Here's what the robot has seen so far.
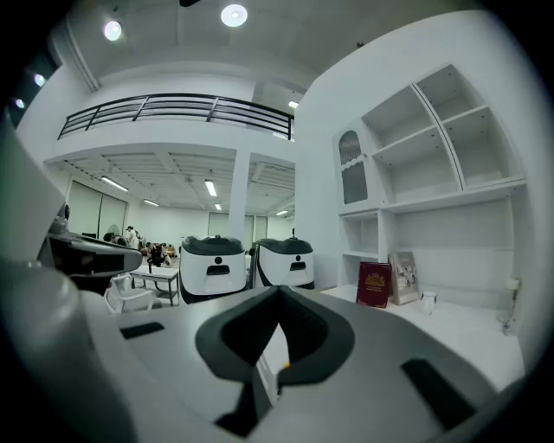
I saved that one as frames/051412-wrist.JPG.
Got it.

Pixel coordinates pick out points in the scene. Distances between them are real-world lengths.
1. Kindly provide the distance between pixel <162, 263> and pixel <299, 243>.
5.87 m
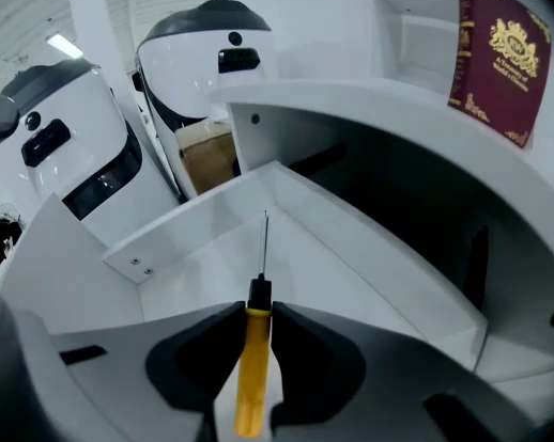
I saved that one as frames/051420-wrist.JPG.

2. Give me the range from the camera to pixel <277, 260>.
0.22 m
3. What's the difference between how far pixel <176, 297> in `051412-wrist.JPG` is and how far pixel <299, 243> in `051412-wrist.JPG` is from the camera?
0.55 m
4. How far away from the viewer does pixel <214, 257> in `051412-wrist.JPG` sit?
0.91 m
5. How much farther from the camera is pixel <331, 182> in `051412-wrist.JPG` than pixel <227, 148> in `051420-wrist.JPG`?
1.07 m
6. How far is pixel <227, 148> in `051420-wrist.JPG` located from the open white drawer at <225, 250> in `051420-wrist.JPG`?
0.22 m
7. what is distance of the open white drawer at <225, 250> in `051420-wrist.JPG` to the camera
0.24 m
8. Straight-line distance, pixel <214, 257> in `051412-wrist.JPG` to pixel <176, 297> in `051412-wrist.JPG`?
1.97 m
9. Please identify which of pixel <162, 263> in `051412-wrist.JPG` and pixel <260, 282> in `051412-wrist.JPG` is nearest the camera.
pixel <260, 282> in `051412-wrist.JPG`
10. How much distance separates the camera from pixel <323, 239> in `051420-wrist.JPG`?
0.23 m
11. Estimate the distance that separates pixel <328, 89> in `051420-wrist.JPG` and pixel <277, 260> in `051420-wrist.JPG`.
0.20 m
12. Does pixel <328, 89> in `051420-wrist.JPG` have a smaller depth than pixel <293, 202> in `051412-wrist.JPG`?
yes
